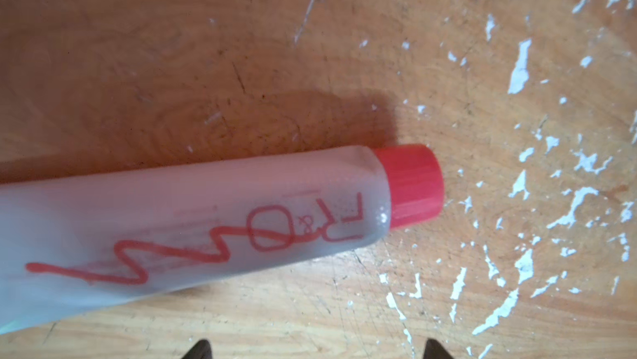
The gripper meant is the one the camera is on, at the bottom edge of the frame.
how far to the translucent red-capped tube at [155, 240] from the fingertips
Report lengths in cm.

6.2 cm

